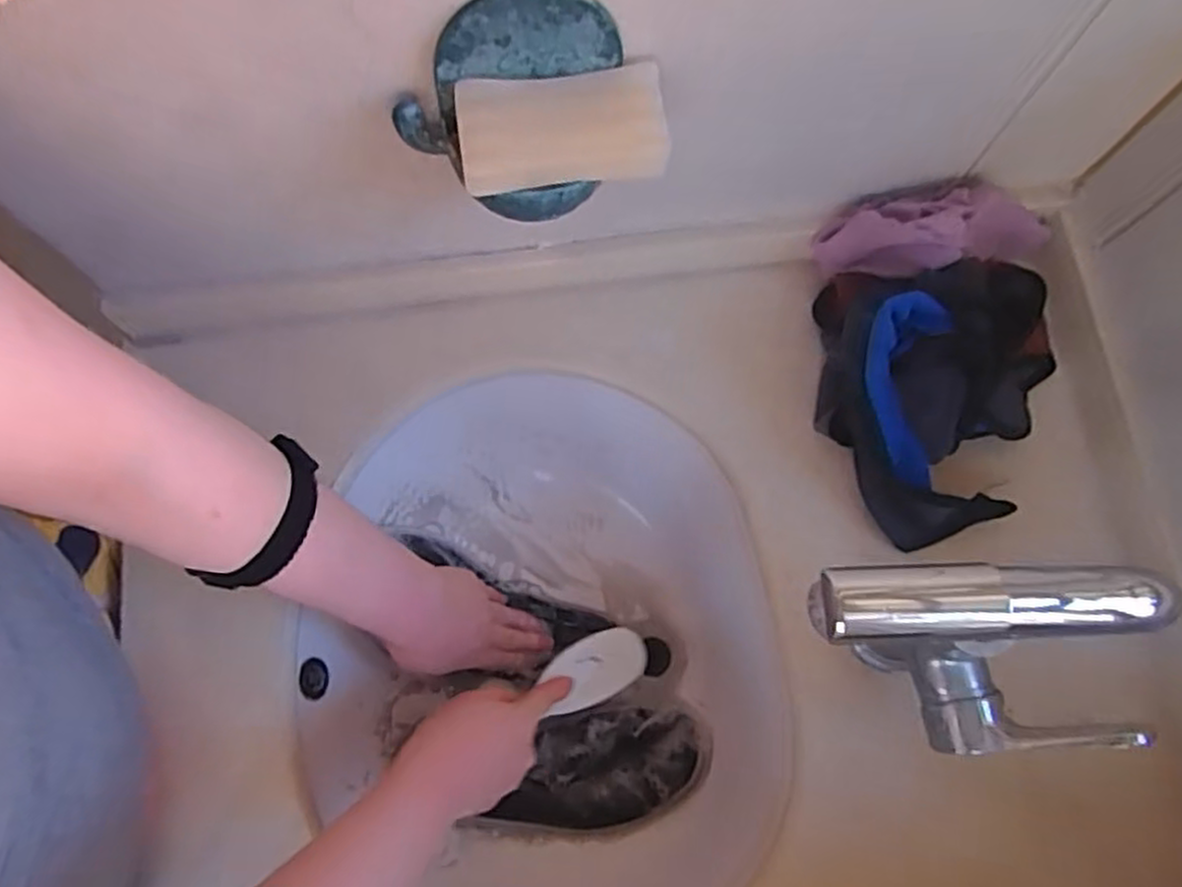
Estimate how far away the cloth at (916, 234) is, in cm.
51.5
